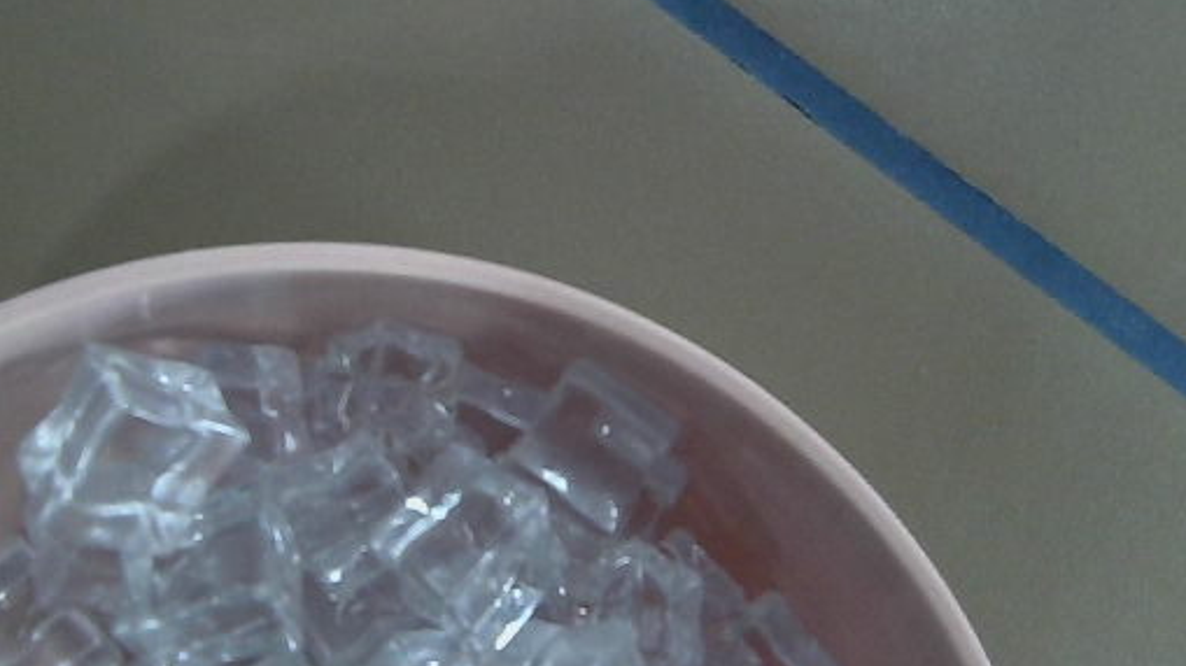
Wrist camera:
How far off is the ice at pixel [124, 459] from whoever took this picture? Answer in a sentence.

Looking through the camera, the ice at pixel [124, 459] is about 16.6 cm away.

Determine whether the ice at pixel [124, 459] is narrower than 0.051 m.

Yep.

